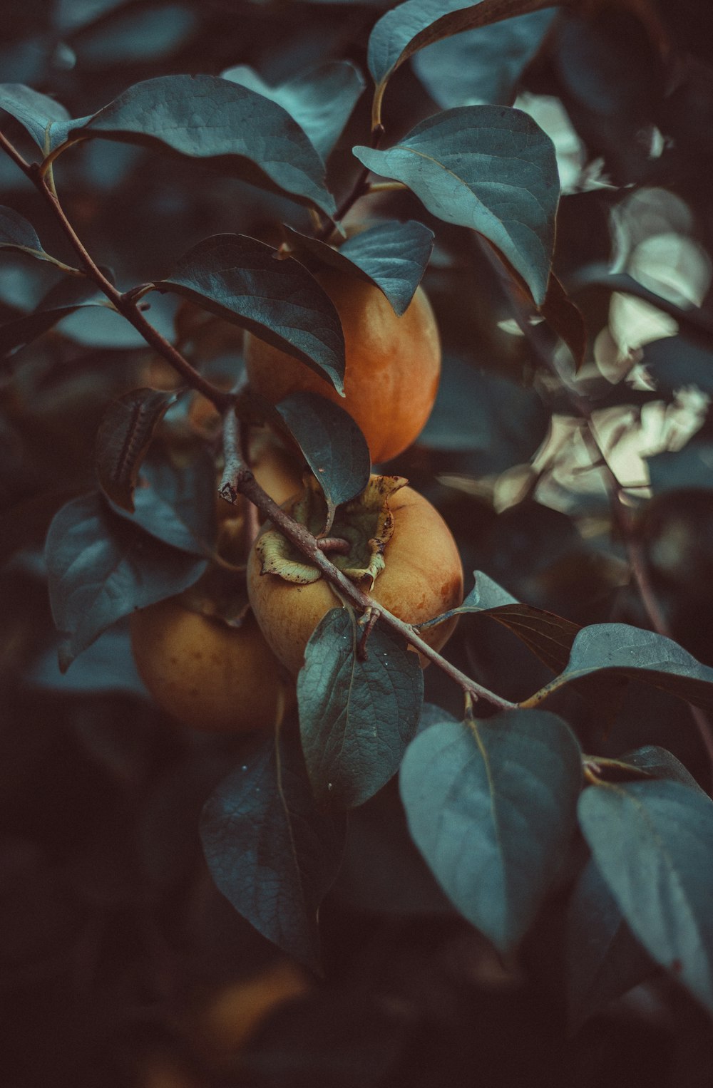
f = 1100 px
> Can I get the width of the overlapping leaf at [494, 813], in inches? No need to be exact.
2
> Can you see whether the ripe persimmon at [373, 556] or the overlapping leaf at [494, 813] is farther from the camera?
ripe persimmon
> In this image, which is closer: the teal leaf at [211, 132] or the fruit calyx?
teal leaf
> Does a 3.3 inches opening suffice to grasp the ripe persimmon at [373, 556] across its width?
yes
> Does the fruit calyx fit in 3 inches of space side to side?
yes
